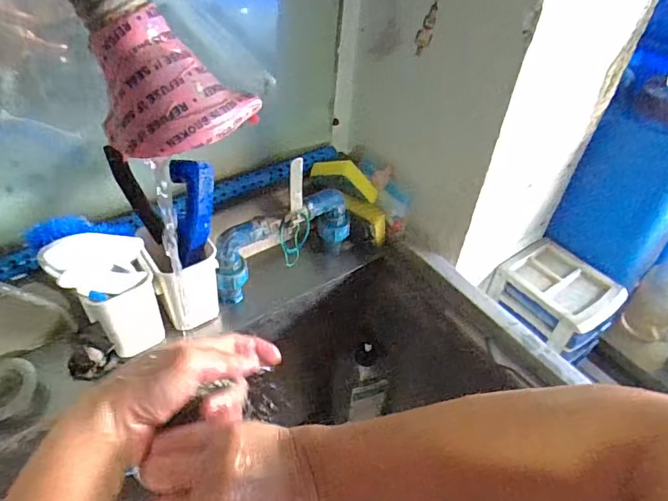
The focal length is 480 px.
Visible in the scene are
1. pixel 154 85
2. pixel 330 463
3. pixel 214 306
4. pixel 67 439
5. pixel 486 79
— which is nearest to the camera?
pixel 154 85

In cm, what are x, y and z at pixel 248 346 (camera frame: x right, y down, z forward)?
(-7.0, 7.8, 39.8)

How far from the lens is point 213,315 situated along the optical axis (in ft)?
2.041

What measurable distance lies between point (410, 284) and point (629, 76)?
475 mm

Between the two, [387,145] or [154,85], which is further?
[387,145]

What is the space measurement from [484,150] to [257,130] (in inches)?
11.71

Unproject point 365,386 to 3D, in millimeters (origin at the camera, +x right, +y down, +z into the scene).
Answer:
(53, 227, 814)

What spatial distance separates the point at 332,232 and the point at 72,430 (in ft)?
1.472

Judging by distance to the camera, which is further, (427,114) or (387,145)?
(387,145)

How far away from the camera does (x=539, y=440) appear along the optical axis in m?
0.285

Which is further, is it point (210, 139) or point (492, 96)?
point (492, 96)

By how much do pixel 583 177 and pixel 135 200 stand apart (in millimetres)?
746

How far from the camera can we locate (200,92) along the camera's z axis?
206 millimetres

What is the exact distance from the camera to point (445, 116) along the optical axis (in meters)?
0.613

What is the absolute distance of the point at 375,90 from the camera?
26.75 inches

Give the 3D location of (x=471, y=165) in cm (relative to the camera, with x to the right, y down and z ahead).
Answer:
(17.3, -10.7, 61.0)

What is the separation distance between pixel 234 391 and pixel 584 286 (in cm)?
68.1

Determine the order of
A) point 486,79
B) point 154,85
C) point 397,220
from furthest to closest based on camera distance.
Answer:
point 397,220
point 486,79
point 154,85

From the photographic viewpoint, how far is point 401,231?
27.82 inches

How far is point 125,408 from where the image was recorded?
298mm

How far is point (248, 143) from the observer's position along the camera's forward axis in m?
0.662

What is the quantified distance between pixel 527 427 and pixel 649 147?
659 mm

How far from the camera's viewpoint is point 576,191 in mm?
880
